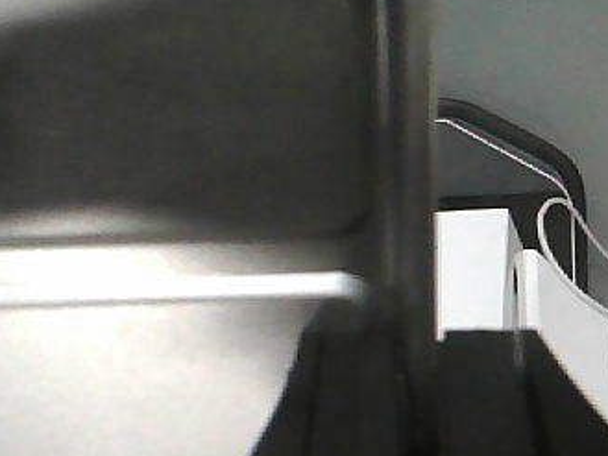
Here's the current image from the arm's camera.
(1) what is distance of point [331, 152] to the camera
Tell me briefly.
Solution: It's about 14.7 cm away.
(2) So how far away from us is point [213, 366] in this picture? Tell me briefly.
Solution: Looks like 17.2 cm.
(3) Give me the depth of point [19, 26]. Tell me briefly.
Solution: Maybe 14.4 cm.
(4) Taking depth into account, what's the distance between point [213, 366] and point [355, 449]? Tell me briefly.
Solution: 7.6 cm or so.
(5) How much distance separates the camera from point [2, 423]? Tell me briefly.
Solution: I'd estimate 18.3 cm.
